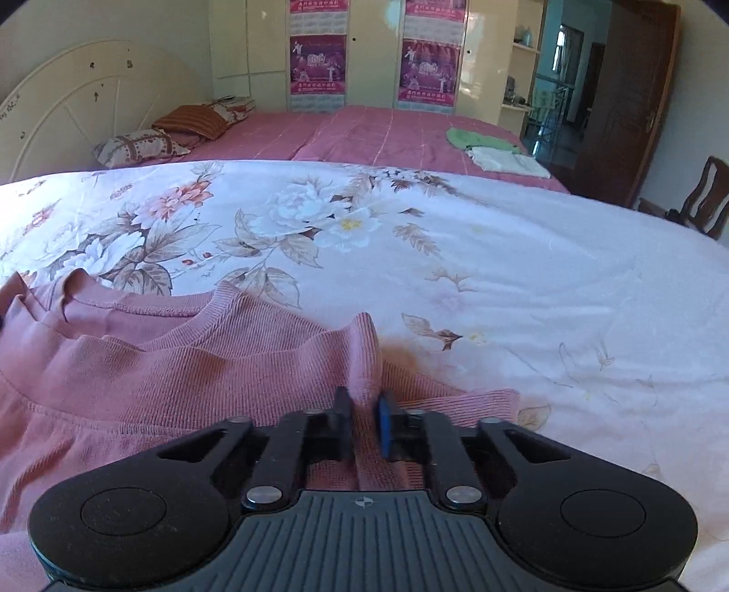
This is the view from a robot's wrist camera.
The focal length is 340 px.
Could you estimate how far the spot at pixel <306, 568> is from the camera in millimetres? A rough figure will do.
Answer: around 40 millimeters
Could you estimate how far the short sleeve @ <479, 401> is from the camera in millimetres? A rough figure will do.
Answer: around 145 millimeters
Could you estimate how far the spot at pixel <166, 67> is from the camera in millimetres? A rough figure will do.
Answer: around 1344 millimeters
Could you estimate how far the spot at pixel <548, 162> is from the camera in millimetres? A rough figure will do.
Answer: around 3033 millimeters
Could you estimate how far the spot at pixel <432, 188> is from the camera in millimetres? A rough figure will do.
Answer: around 340 millimeters
Could you estimate how far the spot at pixel <555, 414> is from the camera in millimetres? A rough figure will do.
Answer: around 169 millimeters
Need the closer of the spot at pixel <271, 99> and the spot at pixel <274, 179> to the camera.
Answer: the spot at pixel <274, 179>
